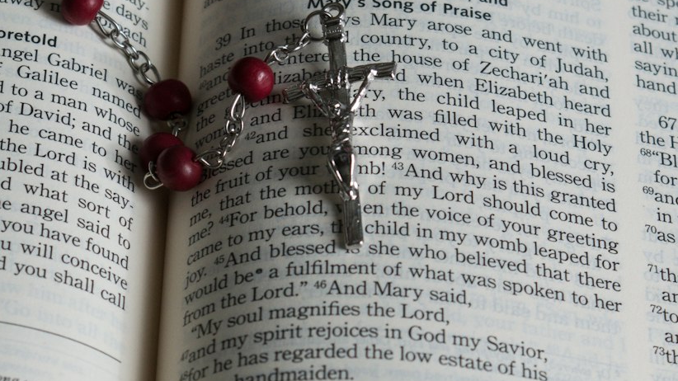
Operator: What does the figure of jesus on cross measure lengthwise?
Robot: 3.6 cm
